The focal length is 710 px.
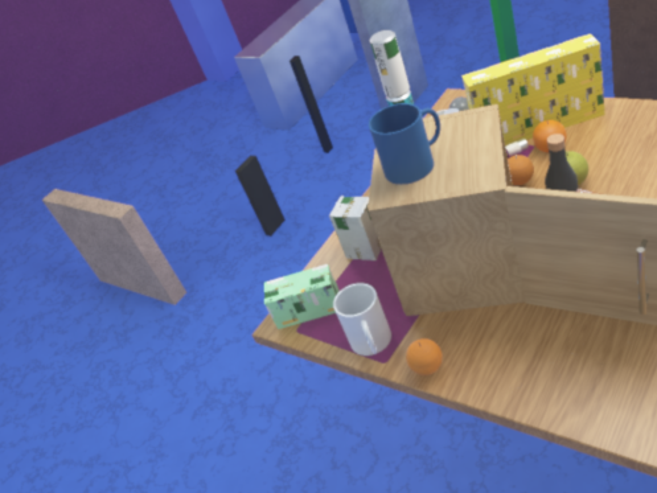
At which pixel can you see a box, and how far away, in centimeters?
[542,87], 158.3 centimeters

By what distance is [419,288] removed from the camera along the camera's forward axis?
131.8cm

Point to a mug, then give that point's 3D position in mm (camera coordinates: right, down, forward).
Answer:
[405, 146], at (128, -168, 1174)

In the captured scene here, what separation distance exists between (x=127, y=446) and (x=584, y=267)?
1942 millimetres

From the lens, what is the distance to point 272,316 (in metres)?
1.43

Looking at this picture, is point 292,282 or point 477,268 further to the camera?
point 292,282

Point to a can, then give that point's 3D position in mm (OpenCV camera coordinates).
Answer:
(389, 64), at (124, -373, 1432)

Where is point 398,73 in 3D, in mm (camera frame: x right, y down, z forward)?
(145, -358, 1449)

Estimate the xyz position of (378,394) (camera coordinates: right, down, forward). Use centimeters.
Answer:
(17.0, 50.0, 239.8)

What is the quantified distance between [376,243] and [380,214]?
12.28 inches

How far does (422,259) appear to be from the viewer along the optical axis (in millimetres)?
1266

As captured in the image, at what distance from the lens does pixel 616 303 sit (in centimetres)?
118.7

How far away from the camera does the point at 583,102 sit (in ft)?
5.31

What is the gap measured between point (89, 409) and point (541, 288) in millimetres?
2079

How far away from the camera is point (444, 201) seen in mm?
1170

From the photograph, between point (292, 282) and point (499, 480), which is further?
point (499, 480)

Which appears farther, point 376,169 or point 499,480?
point 499,480

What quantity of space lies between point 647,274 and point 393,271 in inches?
16.98

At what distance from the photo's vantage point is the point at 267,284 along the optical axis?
144.7 cm

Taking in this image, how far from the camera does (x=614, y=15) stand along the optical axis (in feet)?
7.80
